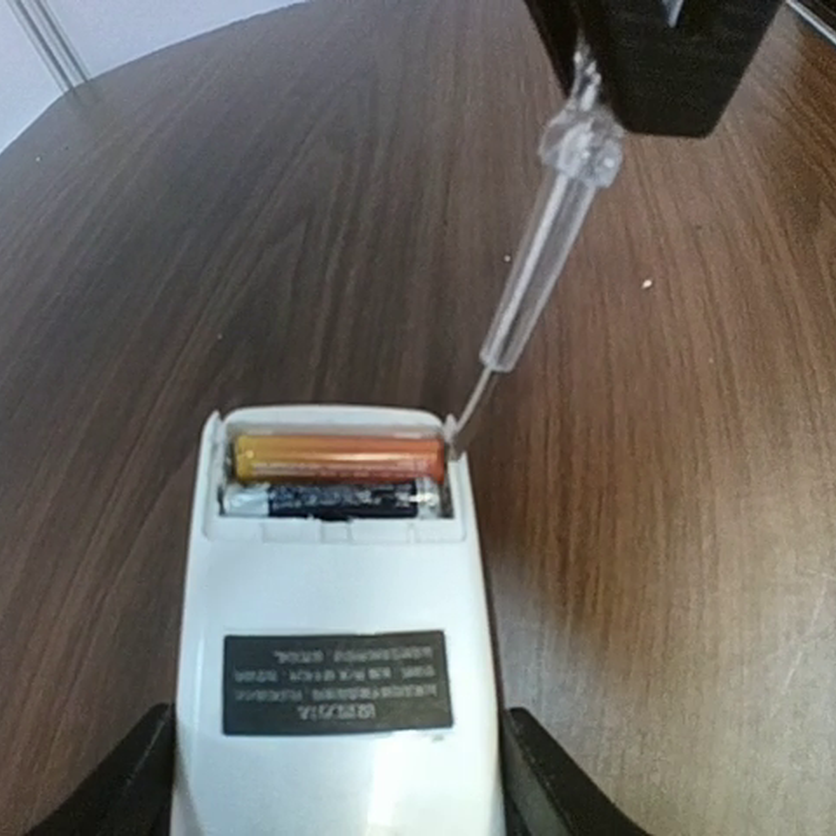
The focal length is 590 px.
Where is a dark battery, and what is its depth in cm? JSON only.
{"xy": [413, 500], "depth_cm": 11.2}
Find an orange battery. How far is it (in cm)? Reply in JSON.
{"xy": [262, 457], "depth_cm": 11.8}
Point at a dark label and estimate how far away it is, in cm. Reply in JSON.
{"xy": [289, 687], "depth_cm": 8.7}
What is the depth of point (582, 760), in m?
0.09
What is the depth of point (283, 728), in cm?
8.3
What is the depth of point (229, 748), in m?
0.08
